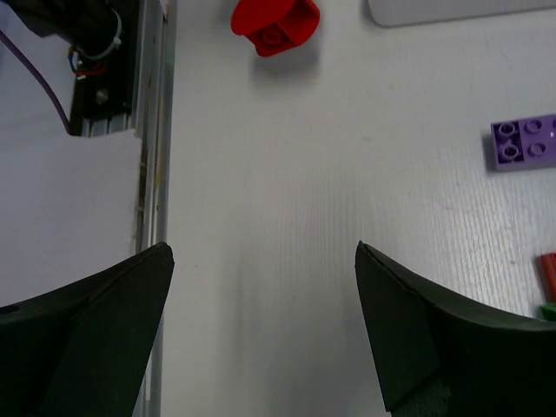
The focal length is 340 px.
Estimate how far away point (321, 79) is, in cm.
31.1
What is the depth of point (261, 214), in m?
0.308
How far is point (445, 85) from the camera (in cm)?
26.8
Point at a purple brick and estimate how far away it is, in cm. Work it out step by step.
Pixel: (524, 141)
Edges: (523, 119), (528, 168)
Apparent span = sqrt((528 - 523)**2 + (168 - 119)**2) = 49 px
Real span ~ 3.3 cm
Depth = focal length * real span / apparent span = 340 * 3.3 / 49 = 22.9 cm
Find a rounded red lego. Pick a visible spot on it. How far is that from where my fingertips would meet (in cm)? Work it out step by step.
Where the fingertips would meet: pixel (263, 251), depth ~ 14.9 cm
Rounded red lego: pixel (276, 25), depth ~ 24.4 cm
Forward = object depth - fingertip depth = 24.4 - 14.9 = 9.5 cm
Right of the fingertips ~ 0.5 cm
Down from the fingertips ~ -15.2 cm
Total distance = sqrt(forward**2 + right**2 + down**2) = sqrt(9.5**2 + 0.5**2 + (-15.2)**2) = 17.9 cm
